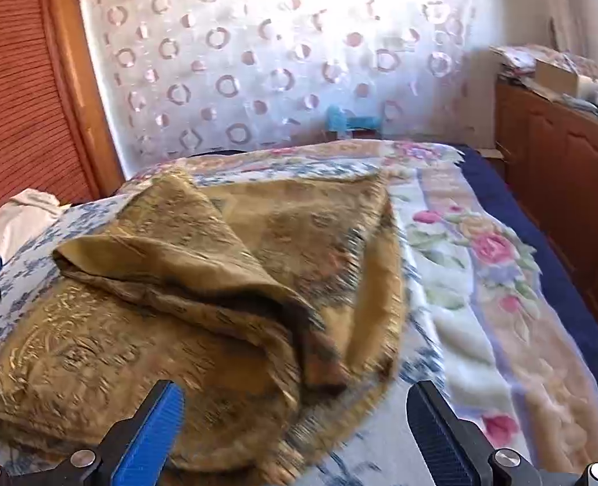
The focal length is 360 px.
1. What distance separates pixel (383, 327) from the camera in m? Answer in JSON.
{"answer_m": 0.2}
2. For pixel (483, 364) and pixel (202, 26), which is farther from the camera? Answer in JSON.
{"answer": "pixel (202, 26)"}
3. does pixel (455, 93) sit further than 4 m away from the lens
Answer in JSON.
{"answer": false}
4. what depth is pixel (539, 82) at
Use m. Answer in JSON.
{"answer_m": 1.3}
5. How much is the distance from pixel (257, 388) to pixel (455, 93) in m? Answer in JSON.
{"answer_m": 2.1}
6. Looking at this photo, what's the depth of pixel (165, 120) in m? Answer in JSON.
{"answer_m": 2.1}
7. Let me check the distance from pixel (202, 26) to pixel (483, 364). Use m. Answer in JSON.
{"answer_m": 2.2}
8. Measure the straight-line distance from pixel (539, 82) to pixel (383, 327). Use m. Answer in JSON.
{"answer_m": 1.8}
